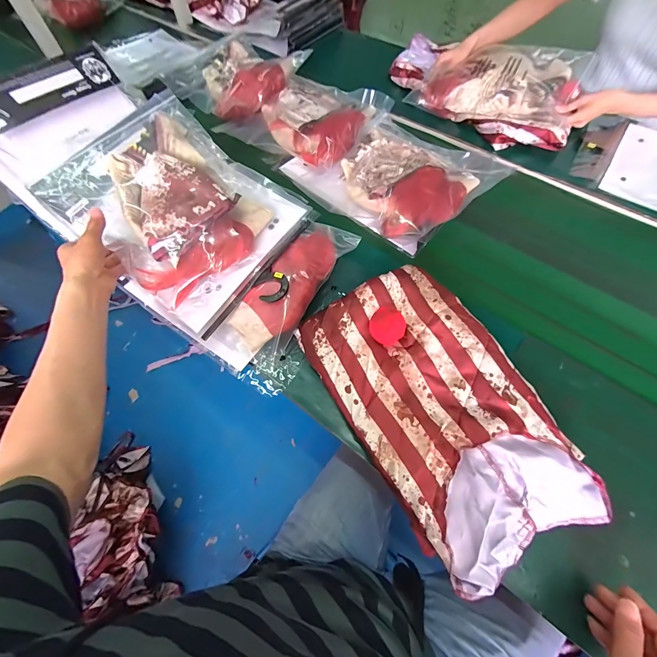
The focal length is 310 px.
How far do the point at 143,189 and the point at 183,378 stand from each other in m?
0.94

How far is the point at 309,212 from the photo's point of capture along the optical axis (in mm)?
560

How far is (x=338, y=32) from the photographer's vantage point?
1061mm

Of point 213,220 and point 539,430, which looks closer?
point 539,430

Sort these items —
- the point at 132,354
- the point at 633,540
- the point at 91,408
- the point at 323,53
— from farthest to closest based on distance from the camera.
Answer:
the point at 132,354, the point at 323,53, the point at 633,540, the point at 91,408

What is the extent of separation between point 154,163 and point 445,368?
58.7 centimetres

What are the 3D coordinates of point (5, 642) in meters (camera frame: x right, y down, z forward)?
(-0.195, 0.190, 0.188)

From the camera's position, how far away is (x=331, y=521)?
0.55 meters

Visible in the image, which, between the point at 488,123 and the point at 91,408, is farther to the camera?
the point at 488,123

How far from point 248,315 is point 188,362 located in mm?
957

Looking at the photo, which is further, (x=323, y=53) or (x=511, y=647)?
(x=323, y=53)

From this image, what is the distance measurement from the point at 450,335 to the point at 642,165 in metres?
0.71

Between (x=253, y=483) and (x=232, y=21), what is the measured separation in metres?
1.60

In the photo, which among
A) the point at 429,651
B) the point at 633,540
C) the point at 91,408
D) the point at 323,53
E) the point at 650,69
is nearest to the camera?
the point at 91,408

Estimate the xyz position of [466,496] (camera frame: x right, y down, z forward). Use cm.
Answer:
(17.3, 20.9, 38.9)

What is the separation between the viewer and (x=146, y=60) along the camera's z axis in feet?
3.34

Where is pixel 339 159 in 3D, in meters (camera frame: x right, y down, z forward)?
(0.025, -0.387, 0.714)

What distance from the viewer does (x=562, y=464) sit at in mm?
373

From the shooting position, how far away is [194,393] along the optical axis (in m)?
1.29

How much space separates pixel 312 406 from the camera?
1.663ft

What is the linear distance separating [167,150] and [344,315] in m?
0.44

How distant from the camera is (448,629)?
475 millimetres

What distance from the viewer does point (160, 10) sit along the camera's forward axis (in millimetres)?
1146
